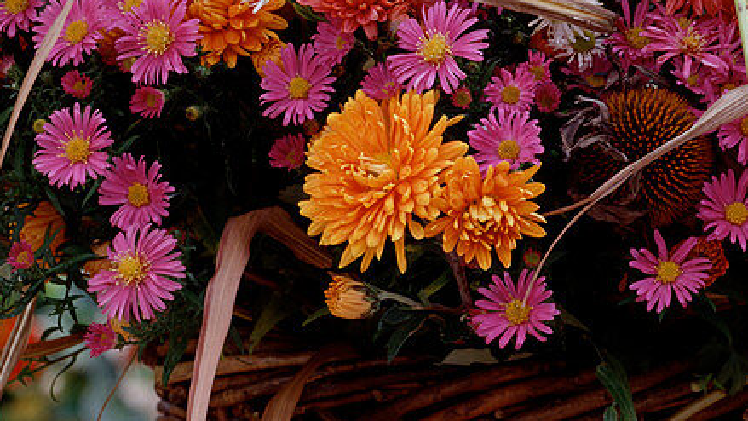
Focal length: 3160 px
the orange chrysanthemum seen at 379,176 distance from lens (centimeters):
99
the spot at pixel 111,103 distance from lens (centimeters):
108
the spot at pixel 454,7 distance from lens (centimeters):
102
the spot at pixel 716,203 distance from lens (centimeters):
102
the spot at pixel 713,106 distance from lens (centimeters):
101
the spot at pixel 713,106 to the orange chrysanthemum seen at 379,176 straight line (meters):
0.11
